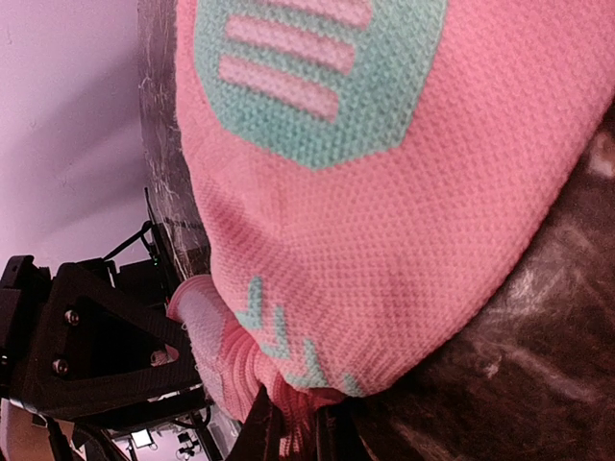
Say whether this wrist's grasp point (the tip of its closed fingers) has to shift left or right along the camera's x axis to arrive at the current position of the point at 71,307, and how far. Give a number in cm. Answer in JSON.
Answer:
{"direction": "left", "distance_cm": 9.4}

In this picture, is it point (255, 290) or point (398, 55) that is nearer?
point (398, 55)

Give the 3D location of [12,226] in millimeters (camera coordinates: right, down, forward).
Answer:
(-530, -9, 452)

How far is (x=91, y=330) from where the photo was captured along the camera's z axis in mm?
117

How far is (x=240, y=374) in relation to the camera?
8.8 cm

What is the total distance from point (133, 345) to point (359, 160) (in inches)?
4.99

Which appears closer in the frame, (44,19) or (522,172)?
(522,172)

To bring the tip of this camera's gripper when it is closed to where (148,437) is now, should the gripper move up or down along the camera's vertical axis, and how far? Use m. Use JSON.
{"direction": "down", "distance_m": 2.139}

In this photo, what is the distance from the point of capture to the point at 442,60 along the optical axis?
0.037 meters

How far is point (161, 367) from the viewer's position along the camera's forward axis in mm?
108

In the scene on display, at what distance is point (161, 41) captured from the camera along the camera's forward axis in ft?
0.740

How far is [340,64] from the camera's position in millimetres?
46

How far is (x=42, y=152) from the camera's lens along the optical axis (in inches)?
16.64

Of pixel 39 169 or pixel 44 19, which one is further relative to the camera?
pixel 39 169

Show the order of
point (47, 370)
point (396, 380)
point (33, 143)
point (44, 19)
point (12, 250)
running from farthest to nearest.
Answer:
point (12, 250)
point (33, 143)
point (44, 19)
point (47, 370)
point (396, 380)

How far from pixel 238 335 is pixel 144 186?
55.0 cm

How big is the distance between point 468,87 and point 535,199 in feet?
0.055

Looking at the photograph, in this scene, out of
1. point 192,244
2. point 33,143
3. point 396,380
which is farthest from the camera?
point 33,143

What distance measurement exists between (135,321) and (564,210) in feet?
0.442

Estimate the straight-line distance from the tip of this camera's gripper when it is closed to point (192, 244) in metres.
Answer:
0.174

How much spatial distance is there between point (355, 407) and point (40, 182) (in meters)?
0.604

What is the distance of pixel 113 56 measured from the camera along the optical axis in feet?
1.345

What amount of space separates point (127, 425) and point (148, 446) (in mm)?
3736

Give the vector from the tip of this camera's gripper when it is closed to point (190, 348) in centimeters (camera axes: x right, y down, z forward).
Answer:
(-4.1, -0.8, 2.1)

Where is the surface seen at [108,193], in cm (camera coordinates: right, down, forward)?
(-34.6, -6.8, 52.9)

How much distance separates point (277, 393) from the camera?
7.4 centimetres

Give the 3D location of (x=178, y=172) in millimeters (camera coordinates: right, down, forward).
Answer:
(-90, -44, 235)
